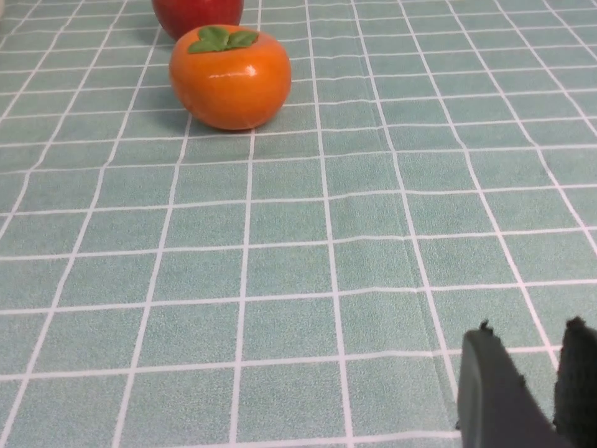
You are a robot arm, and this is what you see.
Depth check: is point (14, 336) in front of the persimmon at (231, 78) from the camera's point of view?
Yes
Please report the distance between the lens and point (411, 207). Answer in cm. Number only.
36.1
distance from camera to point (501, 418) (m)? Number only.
0.081
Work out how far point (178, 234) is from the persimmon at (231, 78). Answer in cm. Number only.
12.0
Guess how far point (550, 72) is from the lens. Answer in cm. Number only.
49.0
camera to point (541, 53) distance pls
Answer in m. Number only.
0.519
